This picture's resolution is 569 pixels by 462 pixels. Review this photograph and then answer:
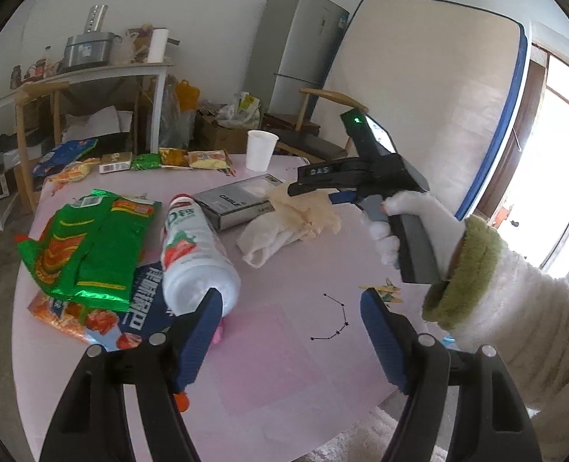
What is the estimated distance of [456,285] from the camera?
0.541 feet

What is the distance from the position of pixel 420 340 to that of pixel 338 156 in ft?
3.677

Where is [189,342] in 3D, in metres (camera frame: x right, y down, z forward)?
(-0.035, 0.041, 0.075)

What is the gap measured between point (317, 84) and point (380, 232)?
2.008m

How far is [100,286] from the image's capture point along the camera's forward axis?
0.514 ft

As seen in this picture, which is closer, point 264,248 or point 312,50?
point 264,248

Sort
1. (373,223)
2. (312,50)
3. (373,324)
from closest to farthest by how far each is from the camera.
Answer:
(373,324), (373,223), (312,50)

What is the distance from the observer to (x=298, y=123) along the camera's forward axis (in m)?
1.320

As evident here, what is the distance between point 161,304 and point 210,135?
1646 millimetres

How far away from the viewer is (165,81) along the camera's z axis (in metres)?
1.164

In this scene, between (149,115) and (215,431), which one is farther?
(149,115)

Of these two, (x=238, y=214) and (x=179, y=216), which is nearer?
(x=179, y=216)

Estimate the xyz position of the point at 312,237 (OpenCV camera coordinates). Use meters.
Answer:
(0.042, 0.010, 0.351)

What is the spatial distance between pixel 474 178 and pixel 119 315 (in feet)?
4.735

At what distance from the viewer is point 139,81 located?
1126mm

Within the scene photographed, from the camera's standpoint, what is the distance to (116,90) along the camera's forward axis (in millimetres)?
1171

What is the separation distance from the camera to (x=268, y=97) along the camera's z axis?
1719mm

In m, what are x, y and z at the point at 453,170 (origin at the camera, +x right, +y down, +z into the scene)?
(0.929, -0.341, 1.028)

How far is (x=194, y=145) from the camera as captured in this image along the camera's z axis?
1.813 metres

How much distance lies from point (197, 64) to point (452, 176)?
2.208m

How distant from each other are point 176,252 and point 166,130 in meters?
1.538

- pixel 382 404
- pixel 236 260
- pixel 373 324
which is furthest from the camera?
pixel 236 260

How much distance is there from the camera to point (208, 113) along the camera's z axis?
5.654 ft
